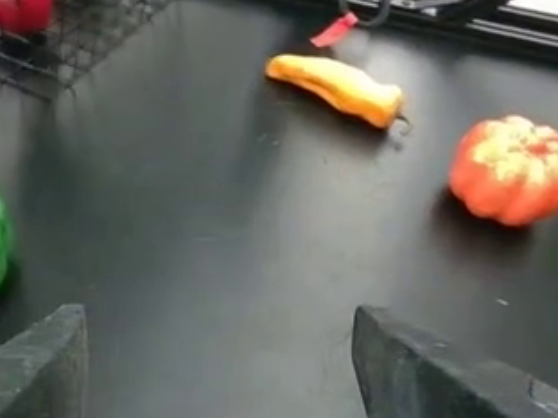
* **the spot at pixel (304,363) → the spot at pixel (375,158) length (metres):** 0.202
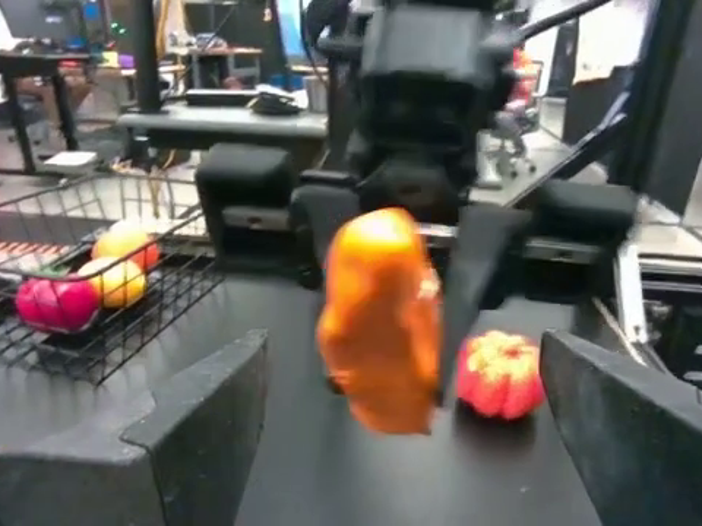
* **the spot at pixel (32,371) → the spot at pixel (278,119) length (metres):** 0.697
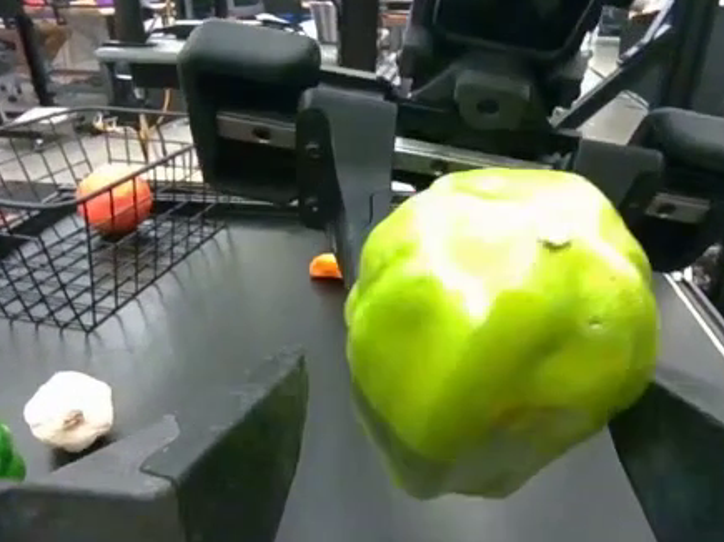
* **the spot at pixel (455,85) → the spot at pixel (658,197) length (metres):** 0.078
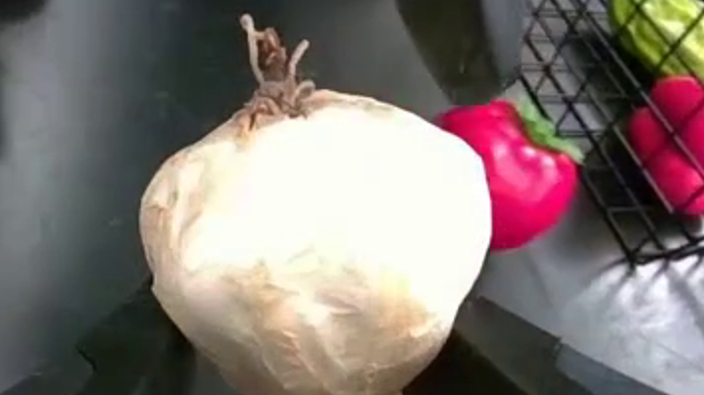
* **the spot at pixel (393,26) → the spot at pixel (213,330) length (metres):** 0.363
